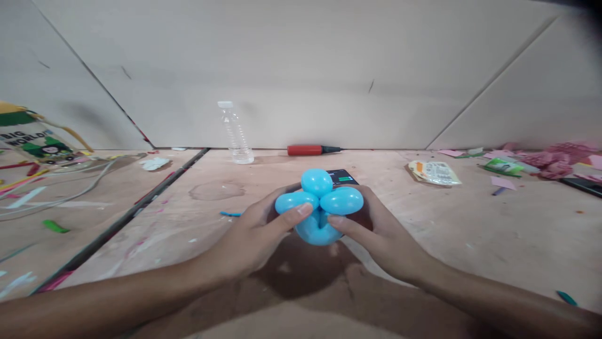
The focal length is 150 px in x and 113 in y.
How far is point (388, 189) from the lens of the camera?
0.411 m

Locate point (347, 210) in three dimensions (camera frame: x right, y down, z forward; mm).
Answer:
(46, 67, 177)

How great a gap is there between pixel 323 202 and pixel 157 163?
531 mm

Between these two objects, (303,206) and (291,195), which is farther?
(291,195)

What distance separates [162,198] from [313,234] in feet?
1.202

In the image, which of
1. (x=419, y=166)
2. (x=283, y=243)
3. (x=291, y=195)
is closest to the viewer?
(x=291, y=195)

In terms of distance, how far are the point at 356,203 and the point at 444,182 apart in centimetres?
41.6

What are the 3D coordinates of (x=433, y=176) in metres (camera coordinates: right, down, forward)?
(0.387, 0.039, 0.472)

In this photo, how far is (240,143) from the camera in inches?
17.19

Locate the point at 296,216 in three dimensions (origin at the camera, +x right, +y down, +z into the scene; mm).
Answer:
(-13, 65, 154)

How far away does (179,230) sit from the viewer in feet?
0.865

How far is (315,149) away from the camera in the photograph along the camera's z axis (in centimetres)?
54.3

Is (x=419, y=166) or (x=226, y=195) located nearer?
(x=226, y=195)

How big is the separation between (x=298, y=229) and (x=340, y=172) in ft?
0.997

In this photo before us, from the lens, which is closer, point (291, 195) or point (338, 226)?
point (338, 226)

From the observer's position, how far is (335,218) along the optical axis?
16.7 centimetres

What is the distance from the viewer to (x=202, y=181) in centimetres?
38.9

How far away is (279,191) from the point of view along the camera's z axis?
206mm

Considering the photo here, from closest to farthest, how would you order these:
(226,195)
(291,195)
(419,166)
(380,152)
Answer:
(291,195) < (226,195) < (419,166) < (380,152)

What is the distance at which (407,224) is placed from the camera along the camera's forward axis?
0.310 meters

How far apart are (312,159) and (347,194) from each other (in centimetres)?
36.5

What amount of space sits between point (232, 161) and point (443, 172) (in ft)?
2.197

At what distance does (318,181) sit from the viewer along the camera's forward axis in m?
0.200
